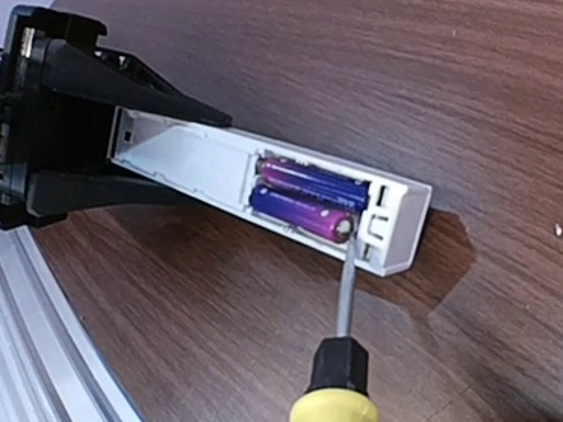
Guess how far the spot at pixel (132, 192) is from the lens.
In this image, the depth of the spot at pixel (132, 192) is roughly 20.9 centimetres.
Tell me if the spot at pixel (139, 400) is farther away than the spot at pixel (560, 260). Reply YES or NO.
YES
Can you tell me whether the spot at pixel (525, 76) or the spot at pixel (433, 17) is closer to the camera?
Between the spot at pixel (525, 76) and the spot at pixel (433, 17), the one more in the foreground is the spot at pixel (525, 76).
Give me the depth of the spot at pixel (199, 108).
From the viewpoint of this photo, the spot at pixel (199, 108) is 20.5 centimetres away.
